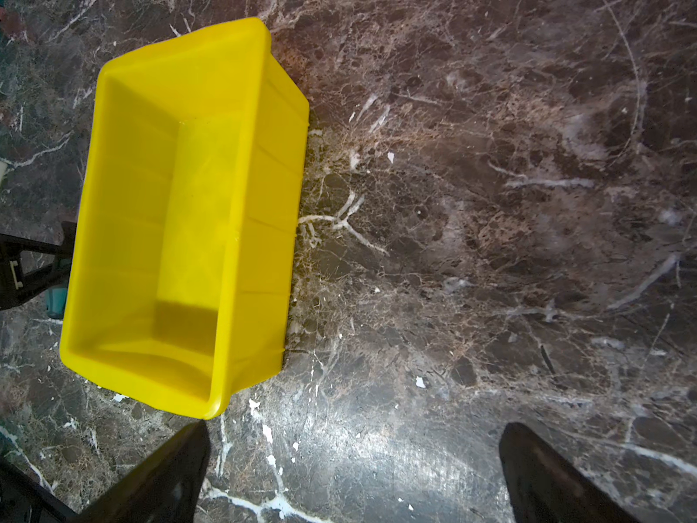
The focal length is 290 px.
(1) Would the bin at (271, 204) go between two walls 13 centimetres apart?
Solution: no
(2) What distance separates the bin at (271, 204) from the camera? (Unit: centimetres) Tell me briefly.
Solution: Measured from the camera, the bin at (271, 204) is 20.7 centimetres away.
